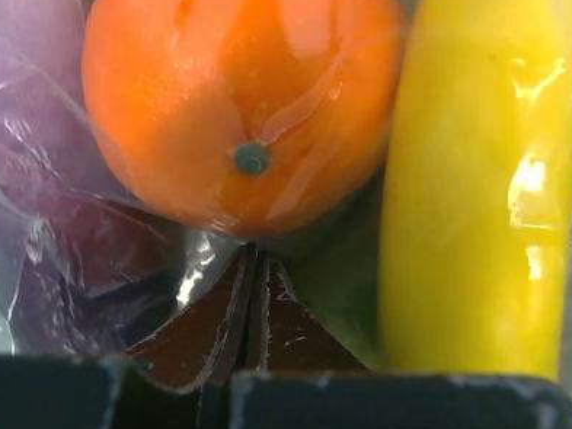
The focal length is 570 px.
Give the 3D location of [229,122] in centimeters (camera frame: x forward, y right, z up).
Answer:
(12.5, -1.3, 2.0)

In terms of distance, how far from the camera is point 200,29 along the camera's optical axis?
12.1 centimetres

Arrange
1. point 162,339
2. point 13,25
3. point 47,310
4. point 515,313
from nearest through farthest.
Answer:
point 162,339 < point 515,313 < point 13,25 < point 47,310

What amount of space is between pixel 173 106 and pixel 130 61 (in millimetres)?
15

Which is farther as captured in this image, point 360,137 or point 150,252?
point 150,252

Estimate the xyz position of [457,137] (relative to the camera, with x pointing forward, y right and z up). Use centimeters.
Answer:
(10.9, 3.3, 1.5)

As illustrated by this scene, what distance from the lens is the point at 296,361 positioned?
0.080m

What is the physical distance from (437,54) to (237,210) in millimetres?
56

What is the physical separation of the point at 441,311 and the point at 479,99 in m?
0.042

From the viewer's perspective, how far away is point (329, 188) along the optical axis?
13.2cm

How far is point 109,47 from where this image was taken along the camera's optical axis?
129 millimetres

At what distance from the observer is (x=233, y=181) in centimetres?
13.1

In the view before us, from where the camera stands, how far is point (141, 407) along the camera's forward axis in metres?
0.042

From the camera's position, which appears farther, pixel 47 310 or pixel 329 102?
pixel 47 310

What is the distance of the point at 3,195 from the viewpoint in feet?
0.574

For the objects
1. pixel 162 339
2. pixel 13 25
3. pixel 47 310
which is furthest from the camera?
pixel 47 310

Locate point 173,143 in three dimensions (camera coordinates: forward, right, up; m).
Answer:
(0.129, -0.026, 0.016)

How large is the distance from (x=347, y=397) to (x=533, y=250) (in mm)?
86

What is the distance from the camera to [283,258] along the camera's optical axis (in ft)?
0.504

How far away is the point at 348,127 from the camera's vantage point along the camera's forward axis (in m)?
0.126

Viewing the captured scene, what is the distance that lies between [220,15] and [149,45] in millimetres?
17

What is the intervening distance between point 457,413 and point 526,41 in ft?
0.303

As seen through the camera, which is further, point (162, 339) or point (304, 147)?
point (304, 147)
